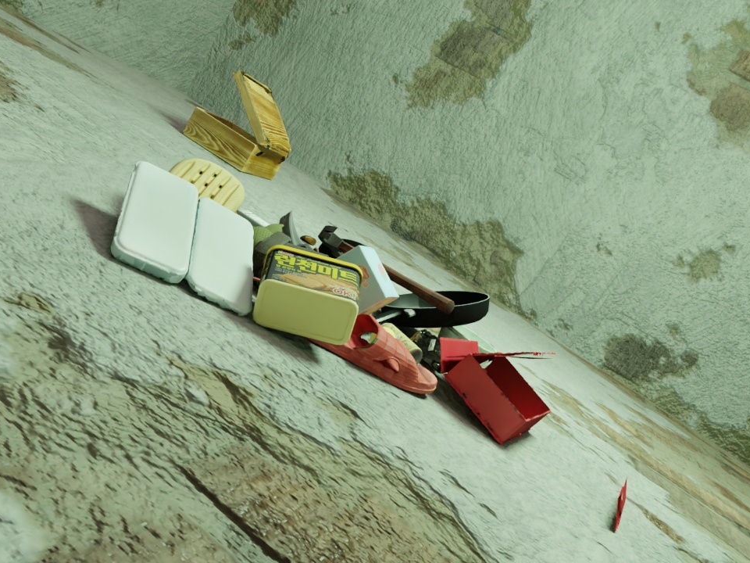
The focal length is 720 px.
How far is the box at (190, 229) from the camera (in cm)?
90.6
